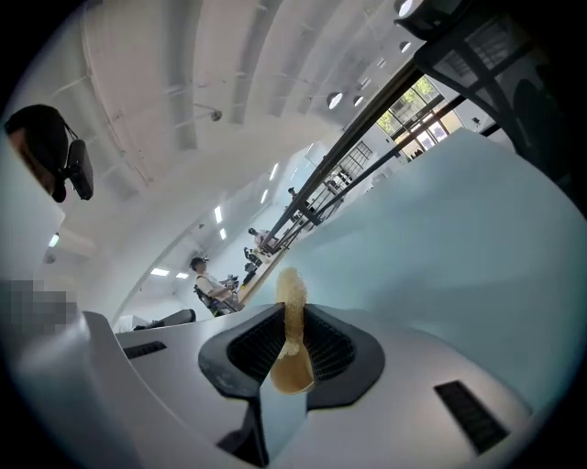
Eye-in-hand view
Prompt: Camera-to-sponge seen at (291, 299) range?
Response: The camera is 0.3 feet from the sponge seen at (291, 299).

Prompt: The spot at (230, 176): less than 8 feet from camera? (Y/N)
Response: N

Prompt: In this image, which is closer: the spot at (404, 210) or the spot at (217, 129)?
Response: Looks like the spot at (404, 210).

Prompt: Is the spot at (356, 261) or the spot at (174, 238) the nearer one?
Response: The spot at (356, 261), it seems.

Prompt: Farther one, the spot at (189, 255) or the spot at (217, 136)?
Response: The spot at (189, 255), it's more distant.

